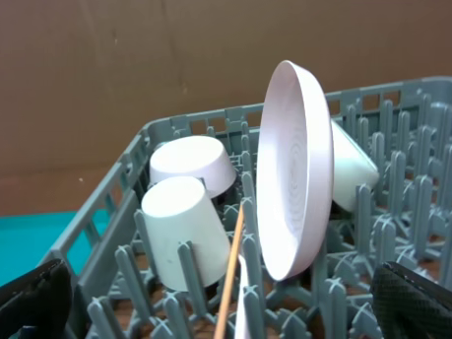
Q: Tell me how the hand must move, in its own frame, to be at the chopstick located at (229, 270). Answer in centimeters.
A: 0.7 centimeters right, then 14.0 centimeters down, then 15.1 centimeters forward
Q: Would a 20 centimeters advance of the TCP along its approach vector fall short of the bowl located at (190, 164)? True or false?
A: true
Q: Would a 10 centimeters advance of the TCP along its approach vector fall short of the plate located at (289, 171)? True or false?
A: true
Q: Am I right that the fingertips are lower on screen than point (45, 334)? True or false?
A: false
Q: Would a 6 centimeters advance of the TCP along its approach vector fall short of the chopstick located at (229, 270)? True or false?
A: true
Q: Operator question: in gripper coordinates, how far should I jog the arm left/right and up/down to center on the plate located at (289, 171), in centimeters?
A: 6.4 centimeters right, then 6.9 centimeters down
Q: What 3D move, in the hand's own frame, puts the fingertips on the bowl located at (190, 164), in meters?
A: 0.040 meters left, then 0.096 meters down, then 0.282 meters forward
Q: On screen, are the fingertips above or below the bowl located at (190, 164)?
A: below
